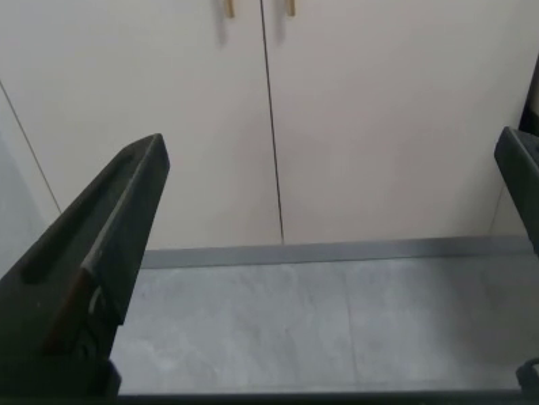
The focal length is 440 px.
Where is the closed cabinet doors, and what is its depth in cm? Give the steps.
Location: (274, 78)
Endpoints: (269, 80), (528, 80)
Size in pixels = 528 - 269 = 259 px
True size ~ 40.0 cm
Depth = focal length * true size / size in pixels = 440 * 40.0 / 259 = 68.0 cm
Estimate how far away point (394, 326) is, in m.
0.828
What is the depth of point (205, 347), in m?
0.818
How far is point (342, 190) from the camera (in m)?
0.799
